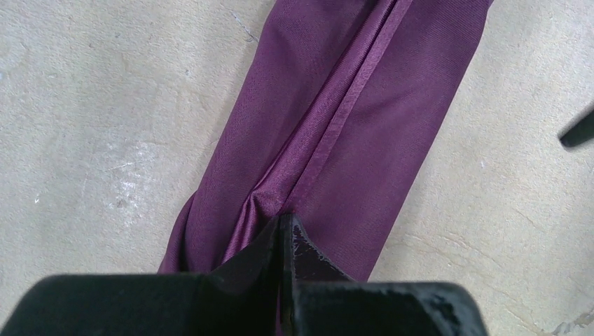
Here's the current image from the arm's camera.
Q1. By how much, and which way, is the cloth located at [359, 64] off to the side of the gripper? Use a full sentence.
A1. The horizontal offset in the image from the tool tip to the cloth is 36 mm right.

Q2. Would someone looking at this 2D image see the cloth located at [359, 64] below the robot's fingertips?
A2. No.

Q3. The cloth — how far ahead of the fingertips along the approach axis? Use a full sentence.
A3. The gripper's remaining advance to be level with the cloth is 55 mm.

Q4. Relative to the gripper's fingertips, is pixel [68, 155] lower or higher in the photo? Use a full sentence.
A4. Pixel [68, 155] is higher in the photo.

